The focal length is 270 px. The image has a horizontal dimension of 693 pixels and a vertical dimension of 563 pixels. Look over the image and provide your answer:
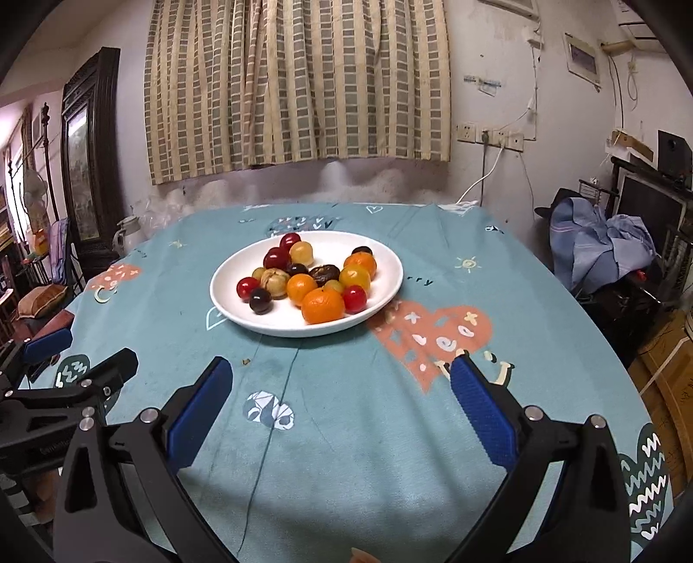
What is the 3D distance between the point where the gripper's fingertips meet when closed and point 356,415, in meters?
0.10

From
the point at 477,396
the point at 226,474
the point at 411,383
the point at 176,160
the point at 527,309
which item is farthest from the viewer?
the point at 176,160

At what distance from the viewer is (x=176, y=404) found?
0.07 metres

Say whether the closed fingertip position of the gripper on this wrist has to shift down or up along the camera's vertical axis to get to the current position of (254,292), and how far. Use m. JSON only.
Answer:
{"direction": "up", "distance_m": 0.025}

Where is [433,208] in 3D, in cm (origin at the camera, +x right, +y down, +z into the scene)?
(22.3, -18.4, 61.3)

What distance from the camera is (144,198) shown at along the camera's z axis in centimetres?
120.8

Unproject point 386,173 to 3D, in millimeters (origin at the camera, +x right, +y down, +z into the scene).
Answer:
(191, -481, 1087)

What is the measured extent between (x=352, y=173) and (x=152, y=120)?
3.629ft

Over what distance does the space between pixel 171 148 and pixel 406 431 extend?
54.97 inches

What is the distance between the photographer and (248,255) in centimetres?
41.1

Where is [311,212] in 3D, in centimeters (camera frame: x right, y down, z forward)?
(-7.9, -17.6, 64.0)

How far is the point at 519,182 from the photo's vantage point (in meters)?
1.00

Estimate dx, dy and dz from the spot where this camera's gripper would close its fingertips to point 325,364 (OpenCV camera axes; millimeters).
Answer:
(-18, 41, 119)

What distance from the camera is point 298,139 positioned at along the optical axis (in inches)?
36.51

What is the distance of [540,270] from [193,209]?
4.893 ft

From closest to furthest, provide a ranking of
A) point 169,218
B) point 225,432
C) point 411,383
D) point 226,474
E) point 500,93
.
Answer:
point 226,474 < point 225,432 < point 411,383 < point 500,93 < point 169,218

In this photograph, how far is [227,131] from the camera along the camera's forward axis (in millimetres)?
926

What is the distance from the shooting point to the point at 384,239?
472 mm

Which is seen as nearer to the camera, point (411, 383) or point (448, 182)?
point (411, 383)

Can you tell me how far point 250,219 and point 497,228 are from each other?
23.29 inches

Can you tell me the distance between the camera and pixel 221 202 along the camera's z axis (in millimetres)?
1209

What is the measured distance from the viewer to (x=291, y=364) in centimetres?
24.7

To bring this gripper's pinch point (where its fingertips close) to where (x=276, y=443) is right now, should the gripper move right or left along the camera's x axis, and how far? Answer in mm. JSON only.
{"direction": "left", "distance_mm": 52}

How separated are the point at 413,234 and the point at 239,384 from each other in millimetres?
410

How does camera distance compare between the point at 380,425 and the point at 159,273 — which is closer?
the point at 380,425

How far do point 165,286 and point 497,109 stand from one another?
135.2cm

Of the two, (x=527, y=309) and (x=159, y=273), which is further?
(x=159, y=273)
